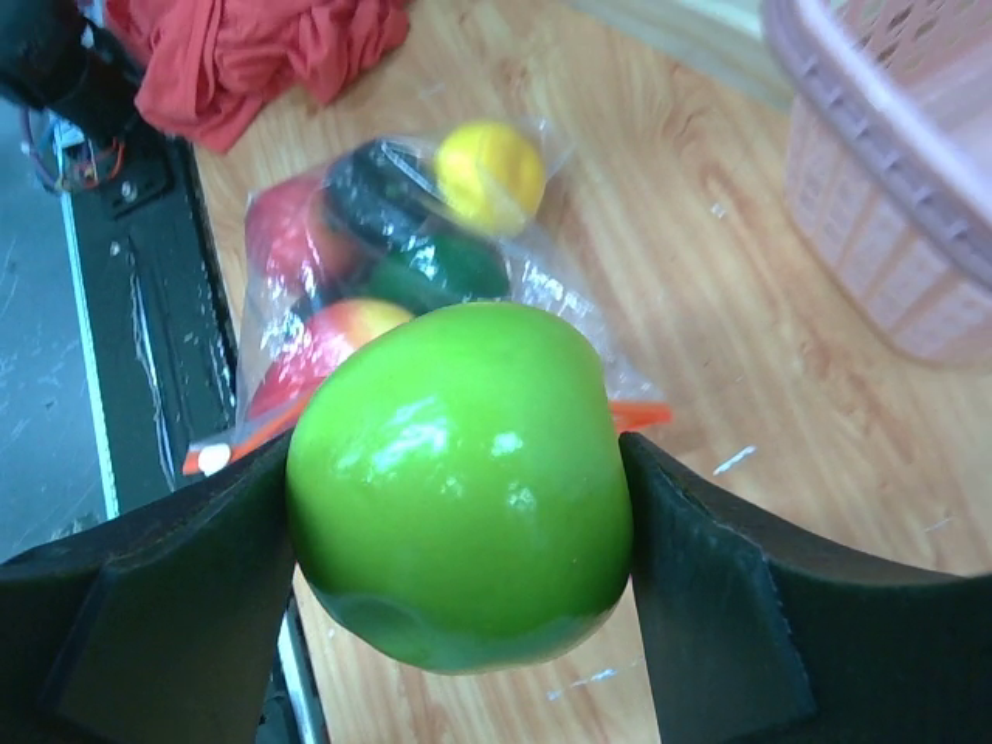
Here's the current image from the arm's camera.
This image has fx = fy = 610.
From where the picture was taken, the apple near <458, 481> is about 0.10 m away.
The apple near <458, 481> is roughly 0.07 m across.
